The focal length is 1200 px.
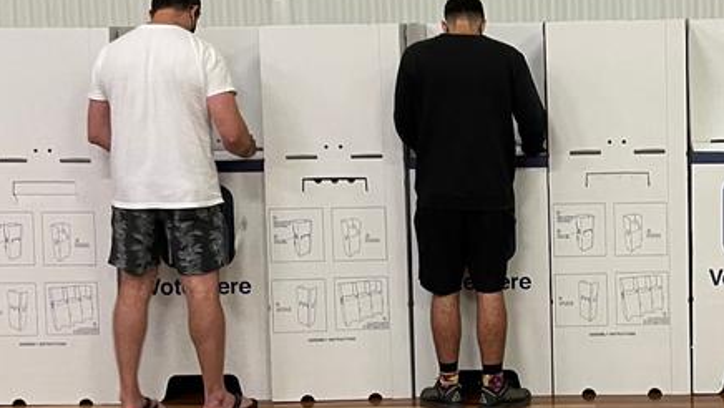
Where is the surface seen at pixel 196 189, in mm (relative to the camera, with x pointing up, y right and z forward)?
(47, -552, 4010)

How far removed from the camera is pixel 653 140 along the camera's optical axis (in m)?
4.24

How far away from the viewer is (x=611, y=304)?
14.2ft

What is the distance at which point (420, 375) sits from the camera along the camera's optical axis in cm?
443

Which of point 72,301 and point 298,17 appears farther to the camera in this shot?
point 298,17

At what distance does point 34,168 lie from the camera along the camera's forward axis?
14.4 ft

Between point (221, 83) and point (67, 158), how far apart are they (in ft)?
2.44

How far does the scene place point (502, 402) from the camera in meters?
4.19

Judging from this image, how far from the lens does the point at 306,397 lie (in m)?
4.42

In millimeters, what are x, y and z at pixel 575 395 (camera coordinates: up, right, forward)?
(-698, 777, 4370)

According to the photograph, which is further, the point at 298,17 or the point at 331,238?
the point at 298,17

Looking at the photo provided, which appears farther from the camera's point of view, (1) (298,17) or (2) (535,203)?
(1) (298,17)

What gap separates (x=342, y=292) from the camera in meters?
4.38

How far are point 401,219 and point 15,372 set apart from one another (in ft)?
5.07

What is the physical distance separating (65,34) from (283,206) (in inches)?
39.6

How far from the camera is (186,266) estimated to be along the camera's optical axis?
4088 mm

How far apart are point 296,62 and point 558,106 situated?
0.95 m

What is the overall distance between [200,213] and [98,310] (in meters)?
0.68

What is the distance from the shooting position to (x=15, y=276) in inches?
175

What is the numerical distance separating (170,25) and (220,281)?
962mm

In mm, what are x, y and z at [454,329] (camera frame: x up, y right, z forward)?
(-440, 324, 4216)
